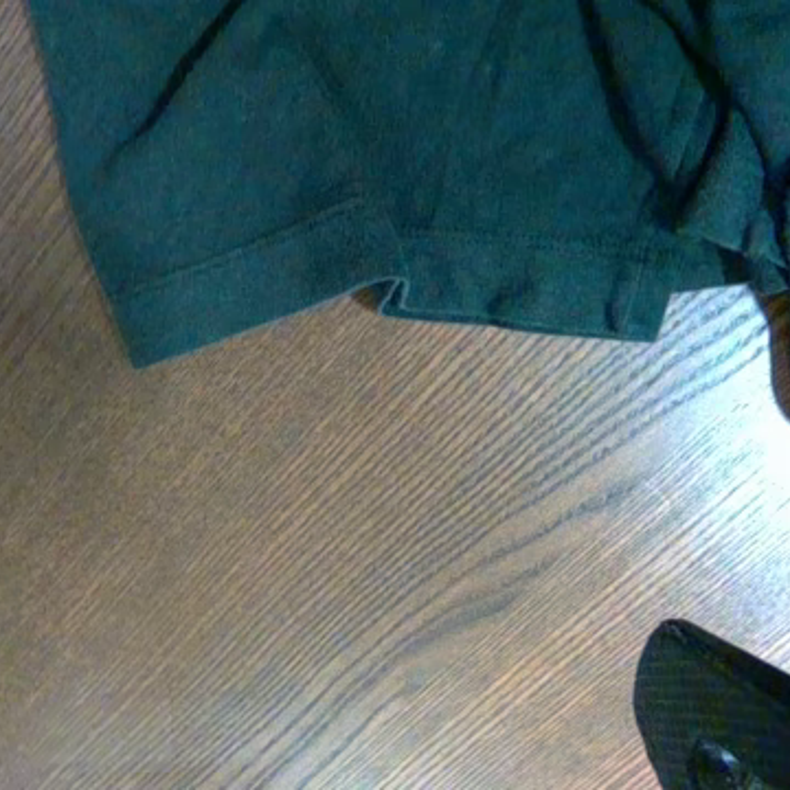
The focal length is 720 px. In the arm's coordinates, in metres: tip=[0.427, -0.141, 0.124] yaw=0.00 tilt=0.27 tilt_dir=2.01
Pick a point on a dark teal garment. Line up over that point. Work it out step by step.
Dark teal garment: at (534, 163)
Spot straight below the gripper: (355, 427)
Offset right in the picture ≈ 0.049 m
Offset up in the picture ≈ 0.078 m
Picture right, in the arm's axes = (cos(yaw), sin(yaw)) = (cos(0.00), sin(0.00)) = (1.000, 0.000)
Picture up, in the arm's axes = (-sin(yaw), cos(yaw)) = (0.000, 1.000)
Move = offset right × picture right + offset up × picture up = 0.049 × (1.000, 0.000) + 0.078 × (0.000, 1.000) = (0.049, 0.078) m
New position = tip + move = (0.427, -0.141) + (0.049, 0.078) = (0.476, -0.063) m
Distance to move = √(0.049² + 0.078²) = 0.092 m
Lined up to begin with (within 0.02 m)? 0.092 ≥ 0.02, so no
